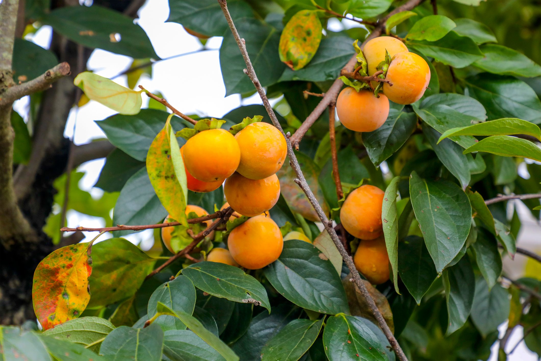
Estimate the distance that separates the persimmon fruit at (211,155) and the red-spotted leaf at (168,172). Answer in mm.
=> 51
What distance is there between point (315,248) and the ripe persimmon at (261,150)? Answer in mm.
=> 200
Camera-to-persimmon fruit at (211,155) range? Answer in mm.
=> 612
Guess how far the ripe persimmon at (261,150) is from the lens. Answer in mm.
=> 633
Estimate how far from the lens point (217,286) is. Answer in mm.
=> 675
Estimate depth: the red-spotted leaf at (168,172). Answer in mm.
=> 618
